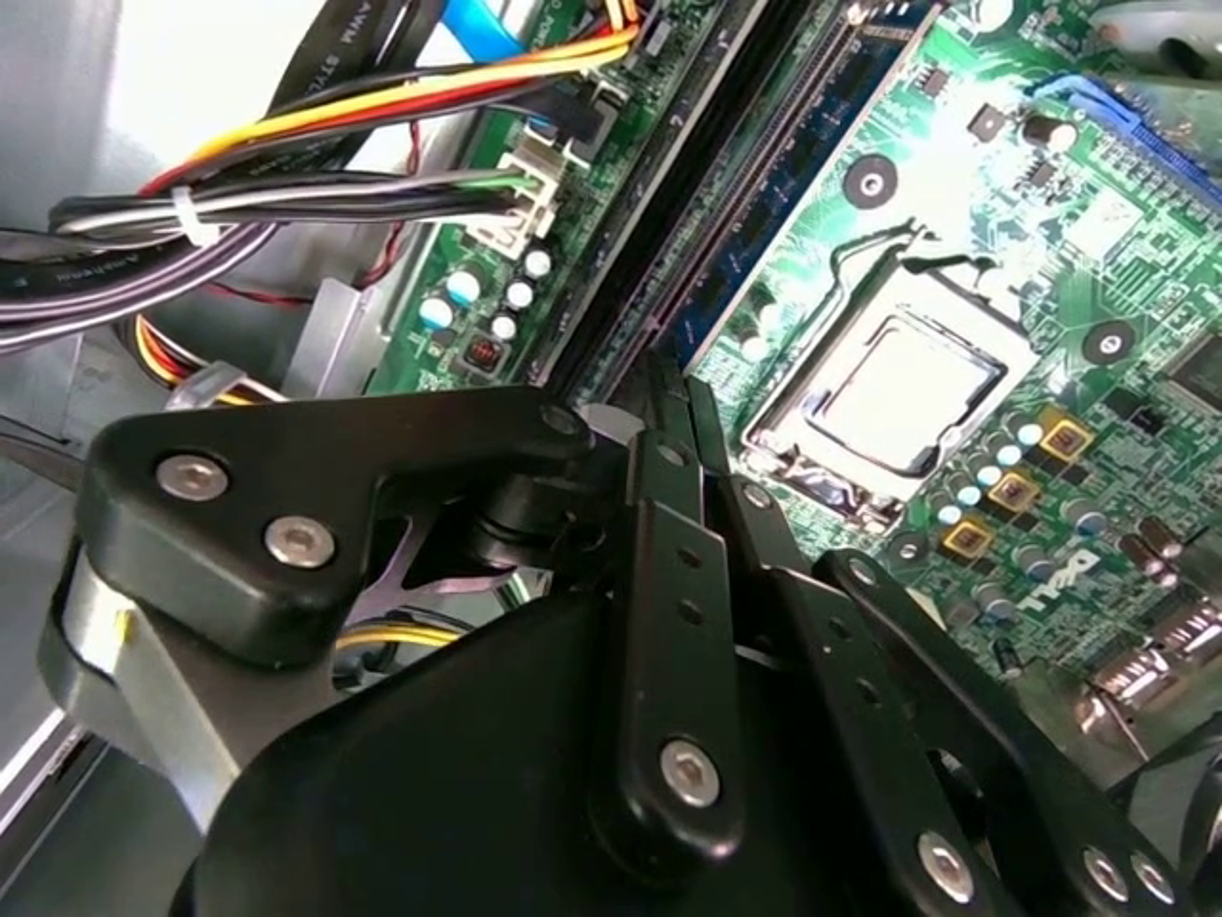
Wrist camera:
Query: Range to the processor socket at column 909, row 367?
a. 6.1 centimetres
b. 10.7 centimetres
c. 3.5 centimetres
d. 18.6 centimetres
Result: d
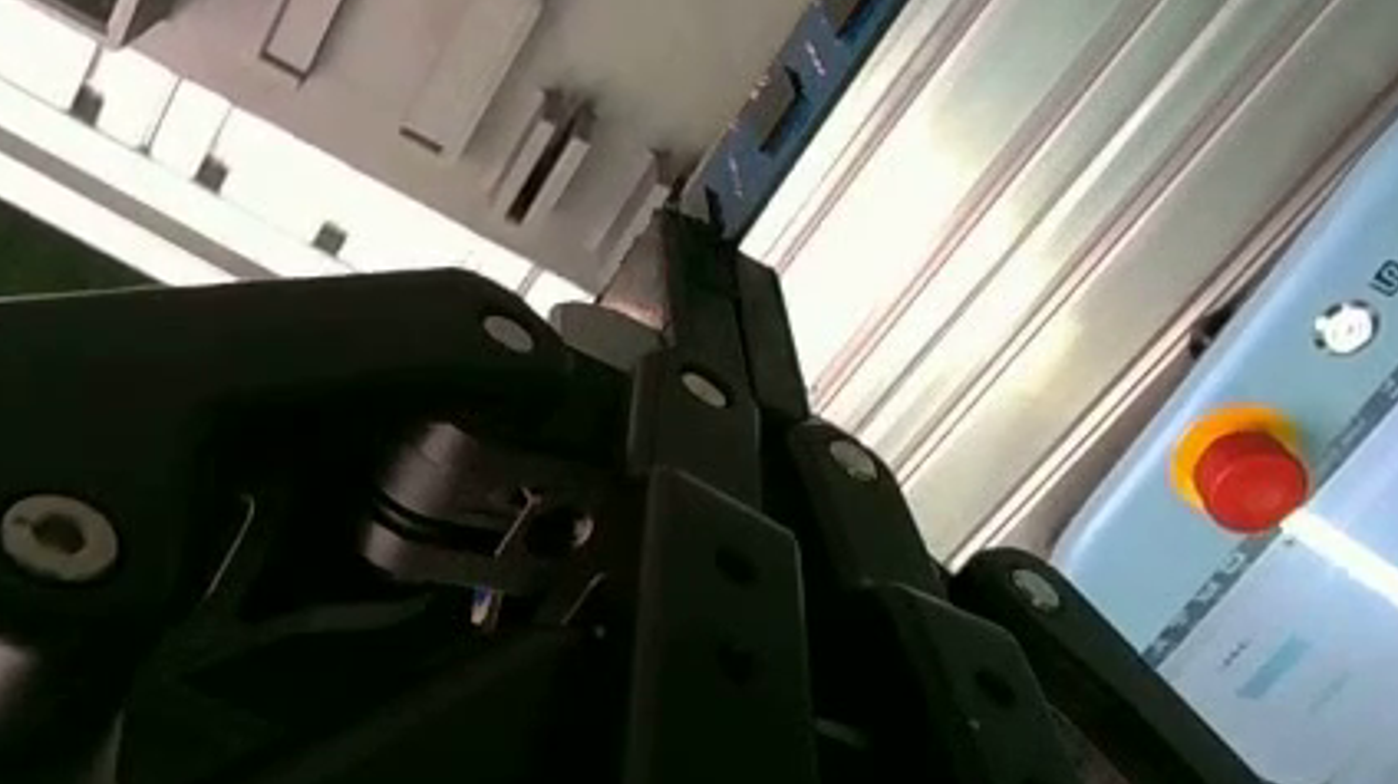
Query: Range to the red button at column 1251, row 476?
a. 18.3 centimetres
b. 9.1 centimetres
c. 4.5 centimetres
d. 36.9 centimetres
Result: d
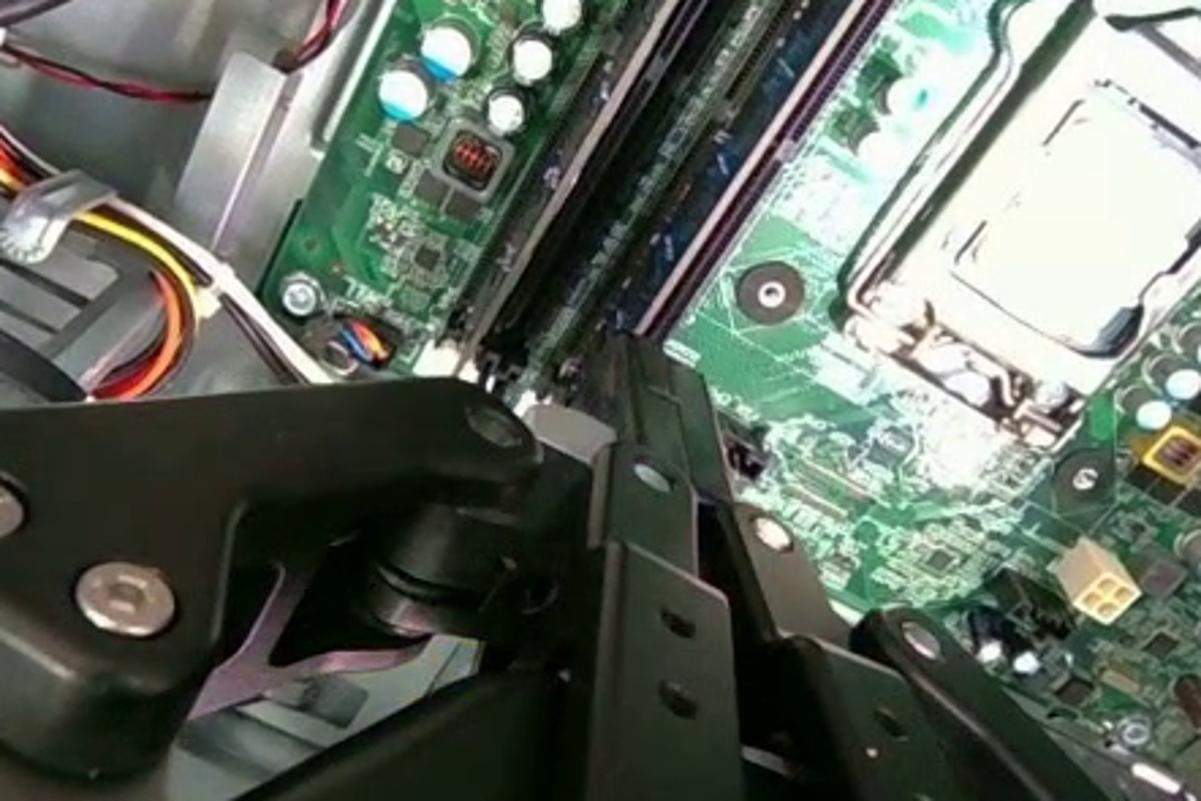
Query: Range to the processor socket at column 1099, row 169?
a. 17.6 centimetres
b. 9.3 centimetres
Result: a
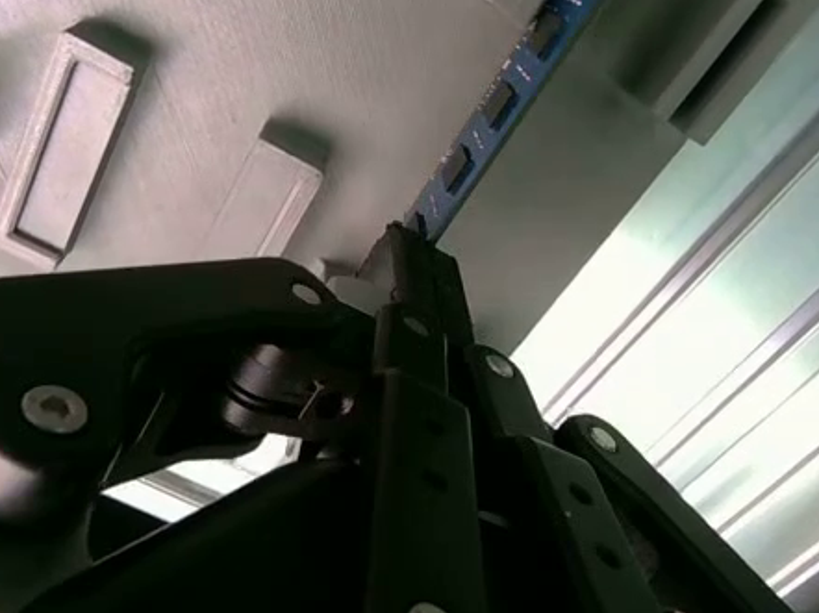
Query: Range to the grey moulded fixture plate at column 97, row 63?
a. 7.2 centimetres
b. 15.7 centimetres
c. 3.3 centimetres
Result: b
